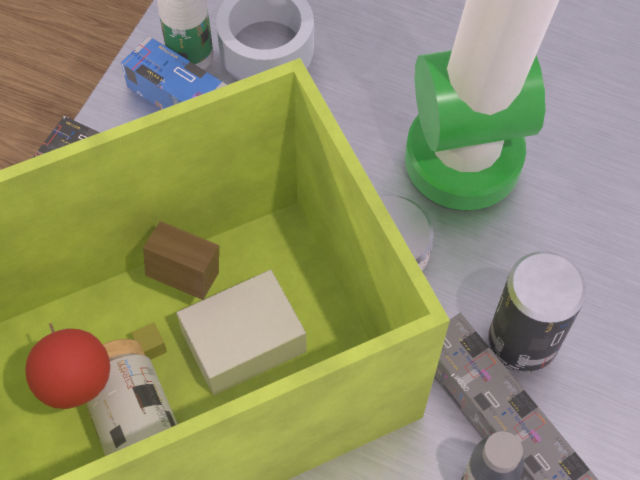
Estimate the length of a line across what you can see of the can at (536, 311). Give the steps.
True size ≈ 6.3 cm
Opposite edges: (501, 297), (571, 326)
Size in the image = sqrt((571 - 501)^2 + (326 - 297)^2) = 76 px
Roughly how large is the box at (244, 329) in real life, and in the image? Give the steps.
True size ≈ 9.6 cm
Opposite edges: (193, 354), (291, 308)
Size in the image = sqrt((291 - 193)^2 + (354 - 308)^2) = 108 px
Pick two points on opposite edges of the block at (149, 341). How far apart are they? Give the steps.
True size ≈ 2.9 cm
Opposite edges: (142, 327), (156, 356)
Size in the image = sqrt((156 - 142)^2 + (356 - 327)^2) = 32 px
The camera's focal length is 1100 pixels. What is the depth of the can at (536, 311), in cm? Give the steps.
Distance from the camera = focal length * true size / size in the image = 1100 * 6.3 / 76 = 91.2 cm
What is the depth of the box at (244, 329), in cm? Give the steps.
Distance from the camera = focal length * true size / size in the image = 1100 * 9.6 / 108 = 97.8 cm
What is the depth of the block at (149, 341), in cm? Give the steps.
Distance from the camera = focal length * true size / size in the image = 1100 * 2.9 / 32 = 99.7 cm
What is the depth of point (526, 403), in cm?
95.6
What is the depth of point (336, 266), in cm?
103.5
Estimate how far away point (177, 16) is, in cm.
108.9
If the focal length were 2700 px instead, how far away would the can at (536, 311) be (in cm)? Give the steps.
Distance from the camera = focal length * true size / size in the image = 2700 * 6.3 / 76 = 223.8 cm
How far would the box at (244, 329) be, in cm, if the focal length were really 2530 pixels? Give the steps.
Distance from the camera = focal length * true size / size in the image = 2530 * 9.6 / 108 = 224.9 cm
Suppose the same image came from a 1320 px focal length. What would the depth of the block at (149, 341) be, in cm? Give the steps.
Distance from the camera = focal length * true size / size in the image = 1320 * 2.9 / 32 = 119.6 cm
